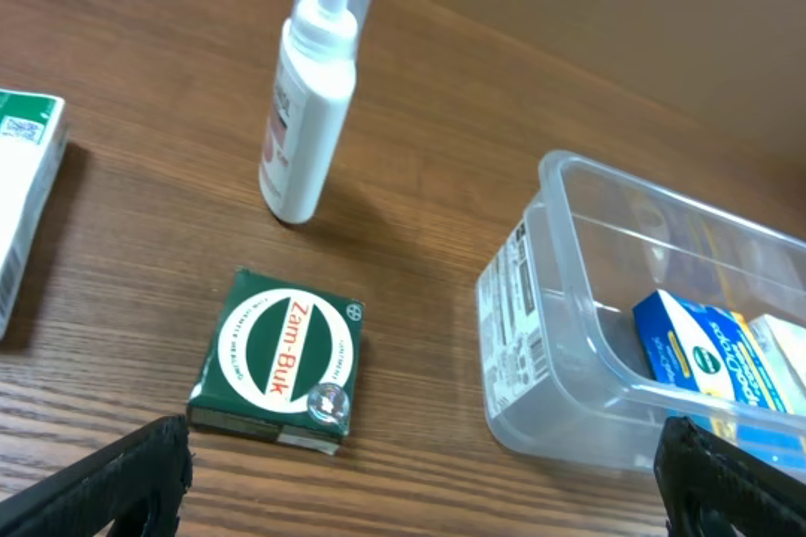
Q1. how far till the fingertips are even with the small white bottle near x=314, y=84
A1. 15.0 cm

Q2. Please tell me the depth of the printed label near x=284, y=121 as seen from the camera.
A2. 22.6 cm

Q3. How far does the camera sit from the green Zam-Buk box near x=270, y=394?
A3. 19.0 cm

Q4. Before grasping the small white bottle near x=314, y=84, does the gripper need to go left? Return a boolean.
A4. true

Q5. Checking alignment with the printed label near x=284, y=121: does the arm go left or right?
A5. left

Q6. Give the horizontal offset in the image from the fingertips to the green Zam-Buk box near x=270, y=394.
A6. left by 6.0 cm

Q7. Do the fingers need to come up or go down in the wrist cam's view to aim at the small white bottle near x=314, y=84?
A7. up

